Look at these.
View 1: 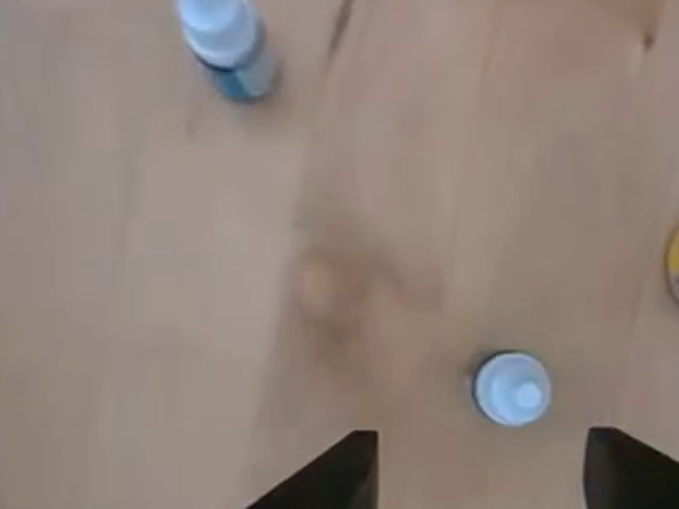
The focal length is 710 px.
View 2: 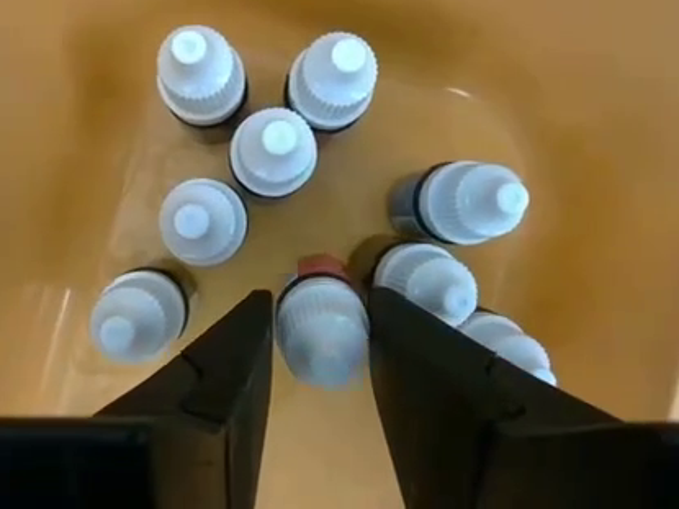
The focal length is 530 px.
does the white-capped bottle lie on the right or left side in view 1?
right
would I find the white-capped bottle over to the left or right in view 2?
right
